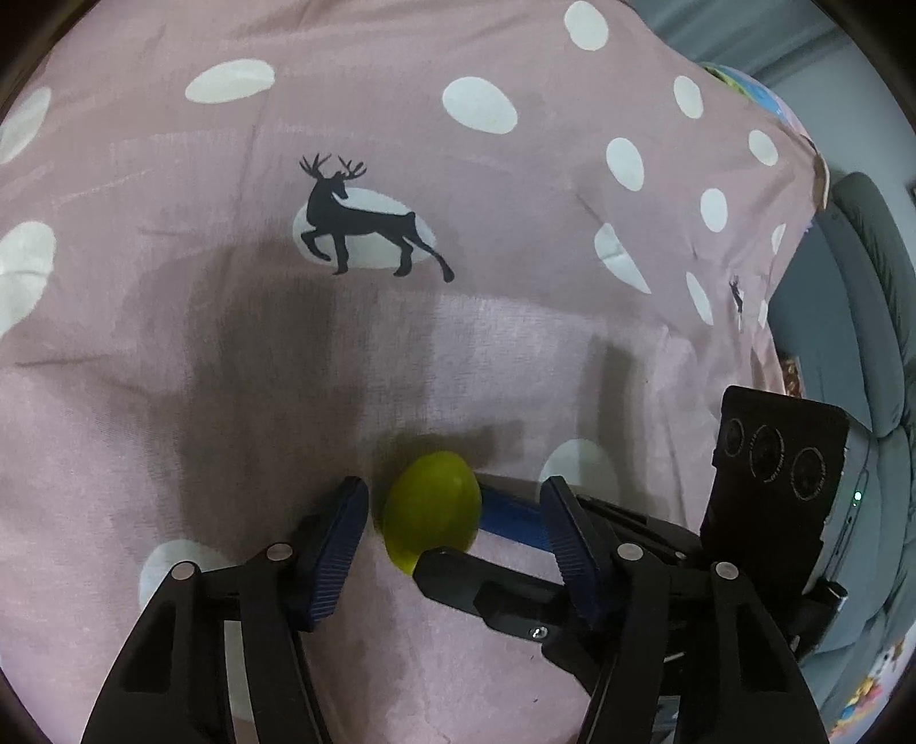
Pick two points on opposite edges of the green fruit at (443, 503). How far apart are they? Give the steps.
Physical size: about 3.7 cm
Opposite edges: (382, 530), (479, 488)
Size in the image = sqrt((479 - 382)^2 + (530 - 488)^2) = 106 px
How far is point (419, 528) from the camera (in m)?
0.11
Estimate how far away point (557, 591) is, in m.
0.08
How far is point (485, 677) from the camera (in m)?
0.13
